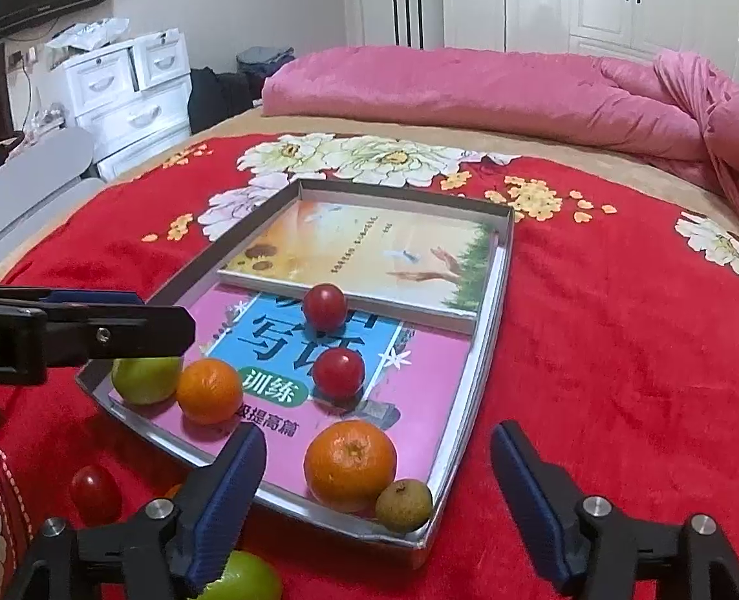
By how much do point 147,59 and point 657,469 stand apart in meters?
1.730

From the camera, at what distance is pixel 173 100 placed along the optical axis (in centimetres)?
132.9

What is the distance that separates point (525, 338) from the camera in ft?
0.799

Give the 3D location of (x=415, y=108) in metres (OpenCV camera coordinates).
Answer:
(0.081, -0.350, 0.663)

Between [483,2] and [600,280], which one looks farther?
[483,2]

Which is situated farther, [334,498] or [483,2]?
[483,2]

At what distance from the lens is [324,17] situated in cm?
257.7

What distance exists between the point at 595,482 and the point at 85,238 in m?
0.548

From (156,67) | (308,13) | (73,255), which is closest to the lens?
(73,255)

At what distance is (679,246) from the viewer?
301mm

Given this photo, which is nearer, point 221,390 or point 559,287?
point 221,390

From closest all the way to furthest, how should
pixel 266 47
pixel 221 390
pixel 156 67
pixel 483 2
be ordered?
pixel 221 390
pixel 156 67
pixel 483 2
pixel 266 47

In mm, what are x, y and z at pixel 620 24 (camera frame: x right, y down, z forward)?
(1493, -1718, 1611)

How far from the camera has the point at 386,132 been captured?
649 millimetres

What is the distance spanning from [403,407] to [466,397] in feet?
0.120

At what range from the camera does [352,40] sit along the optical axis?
9.752 ft

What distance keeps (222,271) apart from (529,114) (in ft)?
1.875

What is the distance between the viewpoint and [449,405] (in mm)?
212

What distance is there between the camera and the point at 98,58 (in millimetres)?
962

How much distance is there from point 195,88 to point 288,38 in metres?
1.330

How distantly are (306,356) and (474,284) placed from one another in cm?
12.9

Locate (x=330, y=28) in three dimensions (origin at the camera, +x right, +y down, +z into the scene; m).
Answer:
(-0.333, -2.246, 2.706)

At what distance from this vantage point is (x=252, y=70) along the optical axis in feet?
6.341
